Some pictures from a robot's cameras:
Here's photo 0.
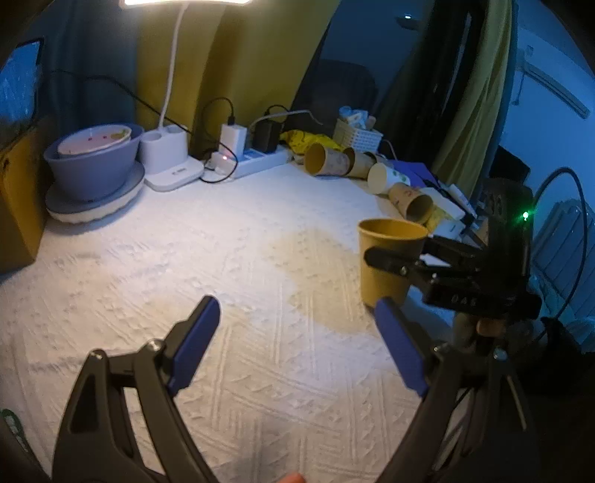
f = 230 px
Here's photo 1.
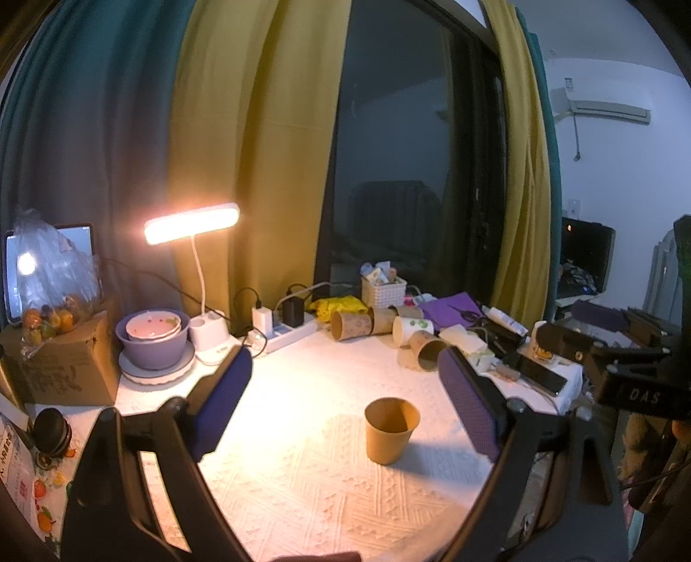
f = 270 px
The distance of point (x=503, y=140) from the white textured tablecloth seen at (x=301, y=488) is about 1.529 m.
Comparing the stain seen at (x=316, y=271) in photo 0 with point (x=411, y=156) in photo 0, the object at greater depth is point (x=411, y=156) in photo 0.
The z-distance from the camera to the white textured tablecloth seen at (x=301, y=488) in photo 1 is 0.253 m.
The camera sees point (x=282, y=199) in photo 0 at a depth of 0.379 m.
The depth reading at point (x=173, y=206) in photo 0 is 0.291 m.
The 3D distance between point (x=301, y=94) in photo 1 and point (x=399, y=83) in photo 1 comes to 0.702 m.
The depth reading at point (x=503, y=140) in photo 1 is 1.036 m.
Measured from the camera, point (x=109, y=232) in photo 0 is 0.219 m away.
